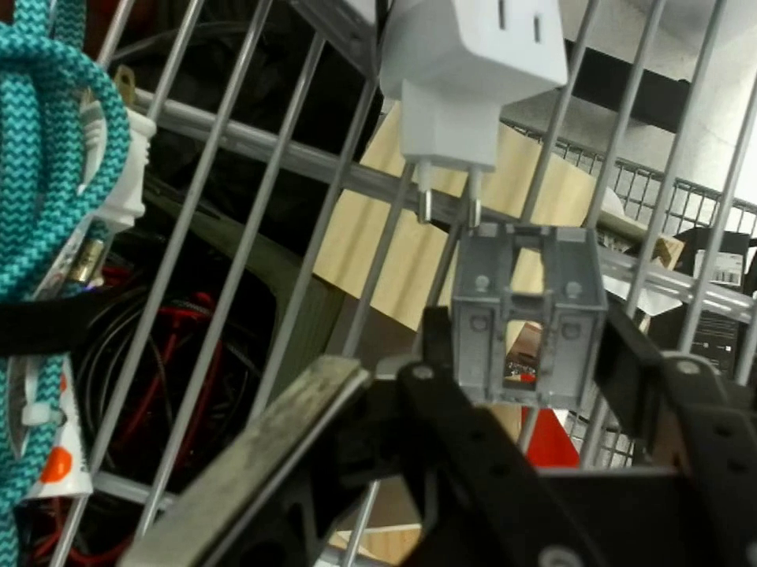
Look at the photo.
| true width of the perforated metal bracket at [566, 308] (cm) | 4 |
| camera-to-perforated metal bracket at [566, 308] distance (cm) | 16 |
